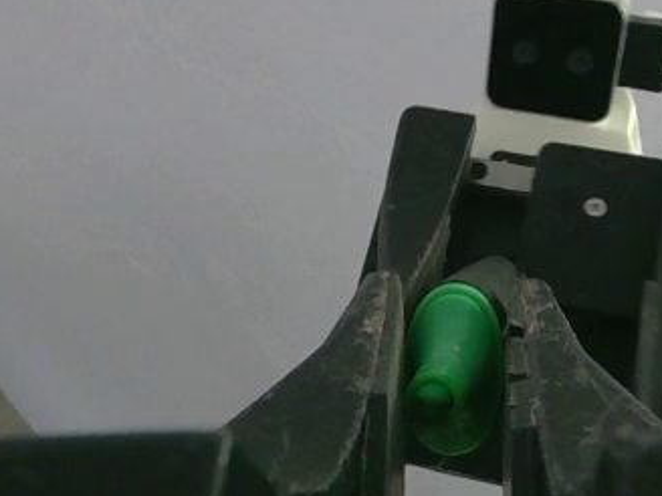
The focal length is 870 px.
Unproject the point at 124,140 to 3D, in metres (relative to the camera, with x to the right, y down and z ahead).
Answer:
(-0.158, -0.085, 0.707)

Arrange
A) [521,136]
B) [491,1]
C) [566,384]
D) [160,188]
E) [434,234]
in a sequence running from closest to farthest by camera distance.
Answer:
1. [566,384]
2. [434,234]
3. [521,136]
4. [491,1]
5. [160,188]

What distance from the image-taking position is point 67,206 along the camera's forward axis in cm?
72.0

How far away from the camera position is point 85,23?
2.269 feet

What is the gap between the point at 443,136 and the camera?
0.822 feet

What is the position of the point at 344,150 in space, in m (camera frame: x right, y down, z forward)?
(0.013, -0.078, 0.697)

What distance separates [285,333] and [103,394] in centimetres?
15.4

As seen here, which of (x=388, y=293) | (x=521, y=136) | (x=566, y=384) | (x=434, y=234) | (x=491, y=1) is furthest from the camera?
(x=491, y=1)

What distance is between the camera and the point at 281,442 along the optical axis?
3.16 inches

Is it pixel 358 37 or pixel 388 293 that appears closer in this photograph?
pixel 388 293

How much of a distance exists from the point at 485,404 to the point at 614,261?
0.120 m

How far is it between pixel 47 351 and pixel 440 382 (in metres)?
0.666

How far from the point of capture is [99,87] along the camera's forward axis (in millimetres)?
701

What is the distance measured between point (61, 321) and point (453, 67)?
37.2 centimetres

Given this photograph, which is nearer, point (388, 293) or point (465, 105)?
point (388, 293)

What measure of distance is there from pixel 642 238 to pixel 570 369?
15.1cm

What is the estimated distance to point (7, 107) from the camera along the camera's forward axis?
2.324 feet

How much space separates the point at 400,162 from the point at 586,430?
17.0 centimetres

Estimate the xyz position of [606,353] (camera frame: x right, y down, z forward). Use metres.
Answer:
(0.075, 0.029, 0.230)

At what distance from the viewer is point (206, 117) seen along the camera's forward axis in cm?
69.9

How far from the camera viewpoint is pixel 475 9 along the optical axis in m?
0.667

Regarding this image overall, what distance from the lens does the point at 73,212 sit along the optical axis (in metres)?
0.721

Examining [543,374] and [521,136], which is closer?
[543,374]
